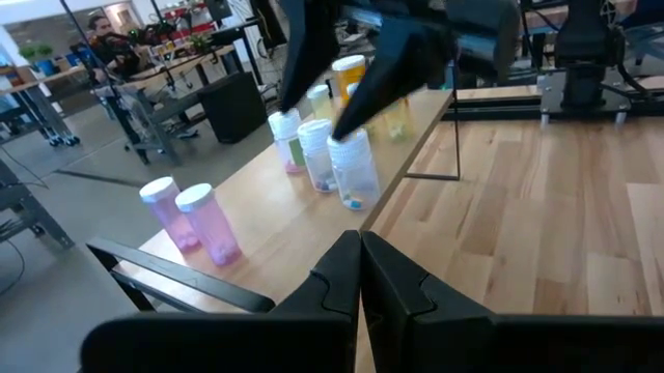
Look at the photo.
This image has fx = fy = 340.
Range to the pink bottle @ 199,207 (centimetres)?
It's about 23.3 centimetres away.
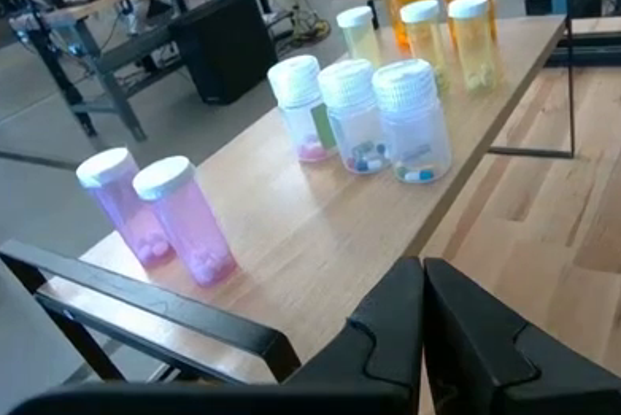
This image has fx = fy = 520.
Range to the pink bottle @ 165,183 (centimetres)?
It's about 22.8 centimetres away.
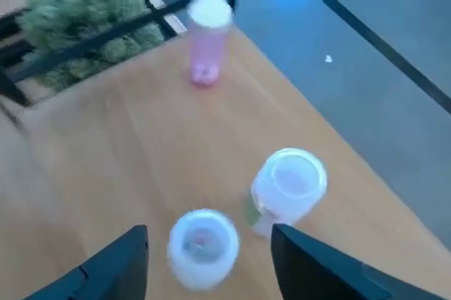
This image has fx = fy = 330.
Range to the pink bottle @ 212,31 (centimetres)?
It's about 20.7 centimetres away.
